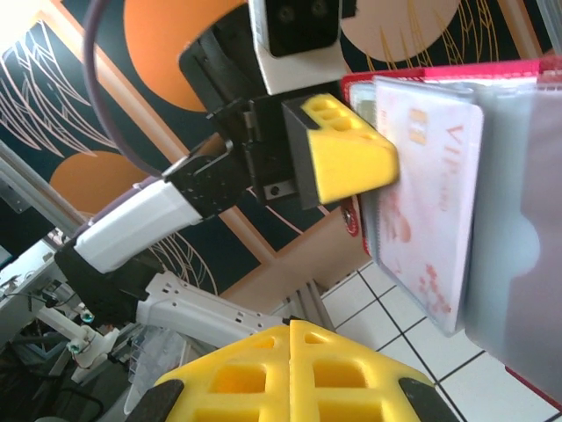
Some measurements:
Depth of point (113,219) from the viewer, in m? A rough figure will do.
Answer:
0.37
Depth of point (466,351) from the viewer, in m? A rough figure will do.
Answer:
0.46
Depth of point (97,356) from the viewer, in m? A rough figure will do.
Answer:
1.19
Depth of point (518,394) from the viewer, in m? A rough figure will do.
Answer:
0.39
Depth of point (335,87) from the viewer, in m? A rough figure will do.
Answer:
0.20
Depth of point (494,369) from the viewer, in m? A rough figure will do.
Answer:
0.42
